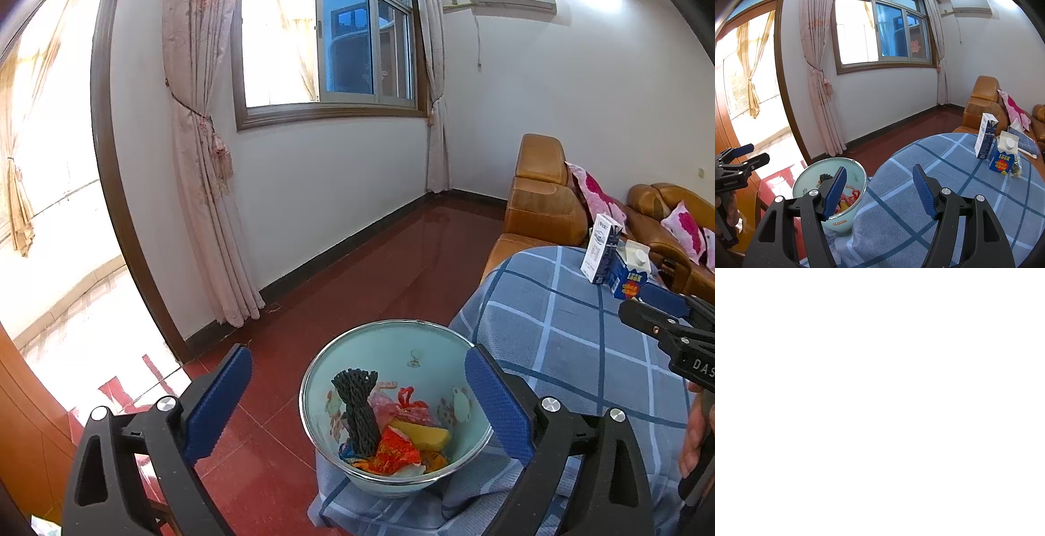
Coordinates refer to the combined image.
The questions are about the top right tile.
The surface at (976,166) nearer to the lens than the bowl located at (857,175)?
yes
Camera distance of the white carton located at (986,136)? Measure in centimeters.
26.1 centimeters
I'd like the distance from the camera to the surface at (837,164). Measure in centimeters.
39.5 centimeters
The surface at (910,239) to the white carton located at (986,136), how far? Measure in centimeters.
32.0 centimeters
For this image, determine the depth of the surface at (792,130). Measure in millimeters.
996 millimeters
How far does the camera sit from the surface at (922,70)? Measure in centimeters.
176.6 centimeters
